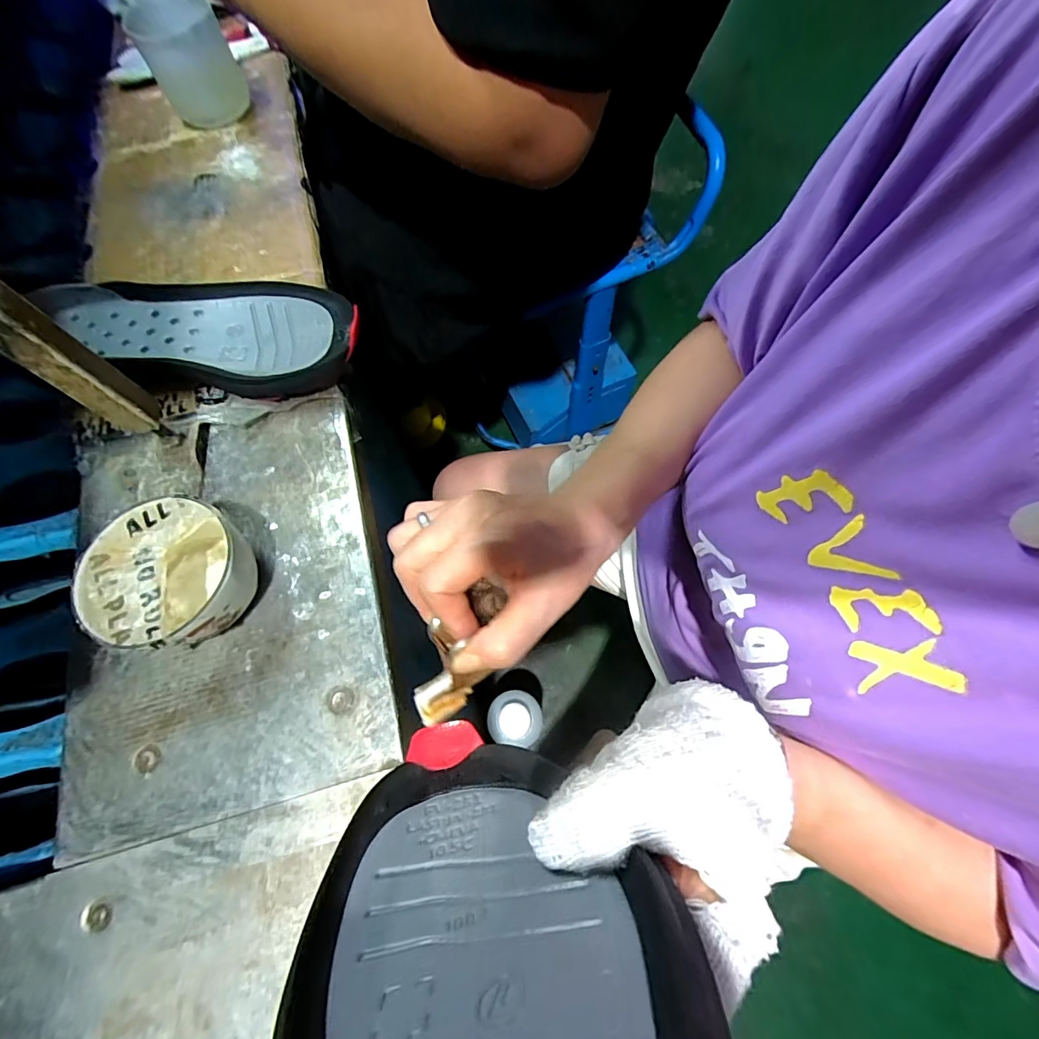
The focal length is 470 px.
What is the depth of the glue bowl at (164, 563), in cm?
35.5
